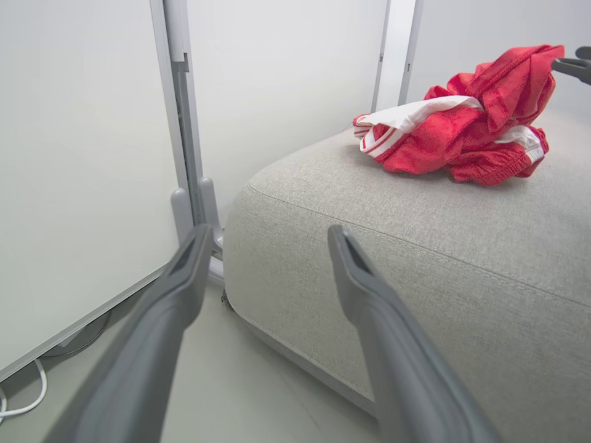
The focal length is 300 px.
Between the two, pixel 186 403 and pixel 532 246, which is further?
pixel 186 403

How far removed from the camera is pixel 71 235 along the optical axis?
1.558ft

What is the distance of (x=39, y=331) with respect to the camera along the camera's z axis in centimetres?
47.0

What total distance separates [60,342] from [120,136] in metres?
0.413

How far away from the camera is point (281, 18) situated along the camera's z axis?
733 millimetres

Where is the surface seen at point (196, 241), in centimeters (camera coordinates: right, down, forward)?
(-3.2, 0.6, 9.6)

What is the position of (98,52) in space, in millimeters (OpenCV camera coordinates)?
(-301, -260, 429)

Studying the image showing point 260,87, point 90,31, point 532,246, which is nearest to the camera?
point 532,246

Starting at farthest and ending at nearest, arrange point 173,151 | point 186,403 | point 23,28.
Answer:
point 173,151
point 186,403
point 23,28

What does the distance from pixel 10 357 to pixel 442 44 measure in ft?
4.848

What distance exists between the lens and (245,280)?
18.05 inches

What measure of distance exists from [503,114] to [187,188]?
57.7 centimetres

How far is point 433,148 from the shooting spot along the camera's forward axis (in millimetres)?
351

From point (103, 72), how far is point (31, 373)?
1.797 ft

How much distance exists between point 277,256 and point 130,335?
0.333m

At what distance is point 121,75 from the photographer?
468mm

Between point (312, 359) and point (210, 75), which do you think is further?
point (210, 75)

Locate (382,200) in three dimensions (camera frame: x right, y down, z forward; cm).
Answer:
(10.2, -2.4, 35.7)

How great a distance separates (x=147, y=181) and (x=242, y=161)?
0.282 metres

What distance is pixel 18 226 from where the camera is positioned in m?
0.404

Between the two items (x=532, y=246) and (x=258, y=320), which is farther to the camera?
(x=258, y=320)

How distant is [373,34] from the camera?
3.826ft

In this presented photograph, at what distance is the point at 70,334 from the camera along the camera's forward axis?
0.518 m
